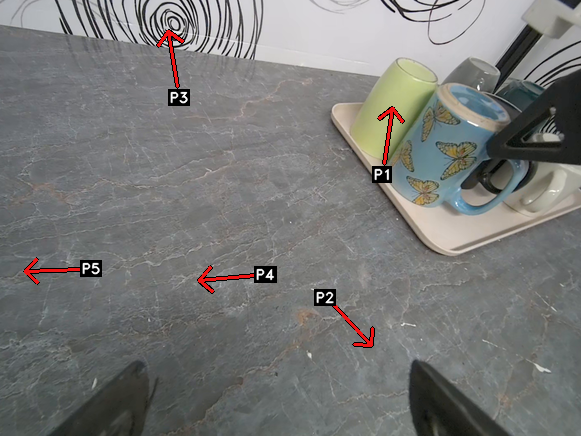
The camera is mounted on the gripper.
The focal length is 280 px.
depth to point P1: 14.1 in
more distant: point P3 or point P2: point P3
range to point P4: 9.1 in
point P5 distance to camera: 7.9 in
